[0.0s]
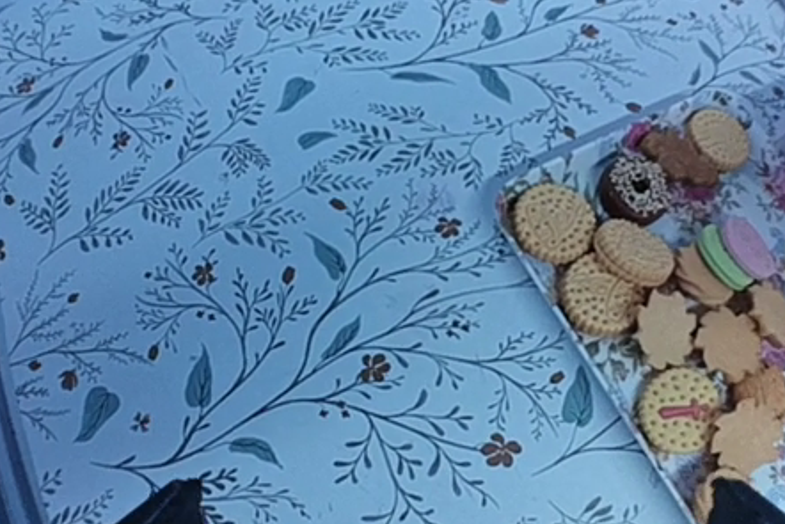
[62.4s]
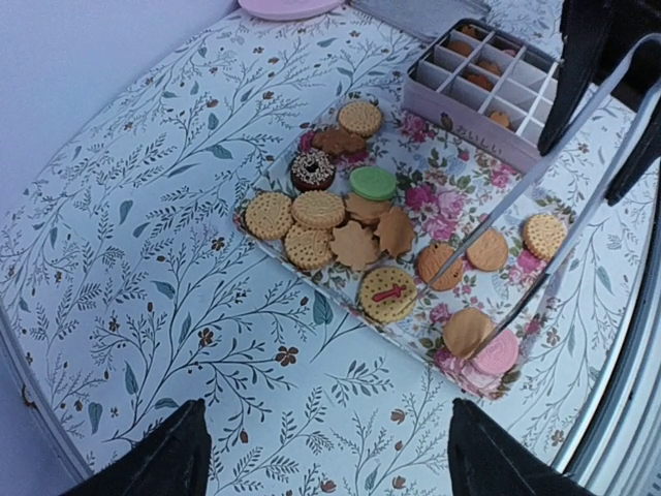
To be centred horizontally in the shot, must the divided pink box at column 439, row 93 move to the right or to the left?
left
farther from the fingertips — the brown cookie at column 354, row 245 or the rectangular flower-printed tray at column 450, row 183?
rectangular flower-printed tray
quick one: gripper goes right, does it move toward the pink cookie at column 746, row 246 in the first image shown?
yes
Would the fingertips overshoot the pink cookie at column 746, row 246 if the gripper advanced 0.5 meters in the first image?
yes
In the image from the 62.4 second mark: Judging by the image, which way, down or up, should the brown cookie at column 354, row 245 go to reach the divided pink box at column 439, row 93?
up
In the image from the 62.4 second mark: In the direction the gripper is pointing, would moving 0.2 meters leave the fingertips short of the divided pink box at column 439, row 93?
yes
